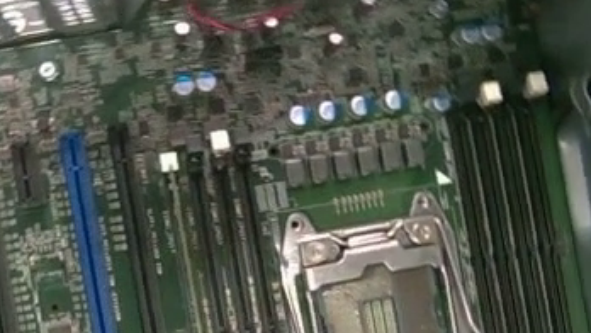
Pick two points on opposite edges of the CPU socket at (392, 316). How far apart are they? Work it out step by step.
Real span ≈ 7.7 cm
Endpoints: (294, 332), (470, 305)
Span in the image = √((470 − 294)² + (332 − 305)²) = 178 px
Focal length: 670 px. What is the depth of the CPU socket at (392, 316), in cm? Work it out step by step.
Distance from the camera = focal length × real span / span in the image = 670 × 7.7 / 178 = 29.0 cm
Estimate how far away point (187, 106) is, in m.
0.29
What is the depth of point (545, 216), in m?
0.29
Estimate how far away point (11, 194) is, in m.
0.28
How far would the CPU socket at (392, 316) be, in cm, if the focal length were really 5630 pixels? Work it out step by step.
Distance from the camera = focal length × real span / span in the image = 5630 × 7.7 / 178 = 243.5 cm
